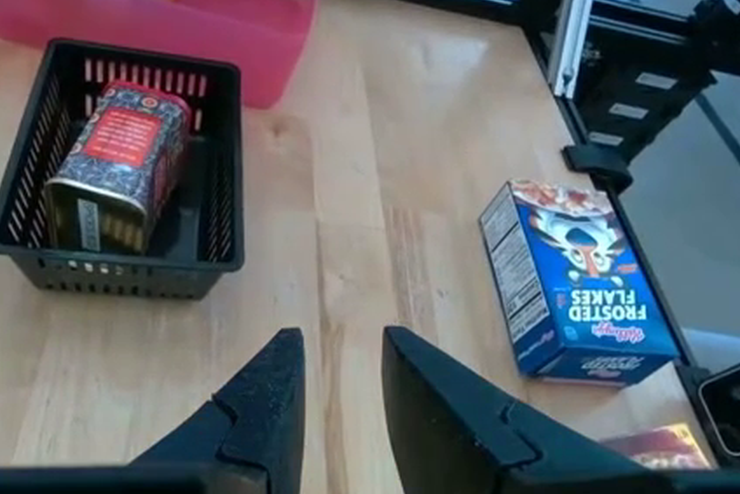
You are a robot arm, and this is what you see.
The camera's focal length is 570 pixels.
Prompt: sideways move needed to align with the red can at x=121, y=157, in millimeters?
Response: 88 mm left

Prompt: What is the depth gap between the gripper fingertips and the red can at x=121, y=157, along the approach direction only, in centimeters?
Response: 16.3 cm

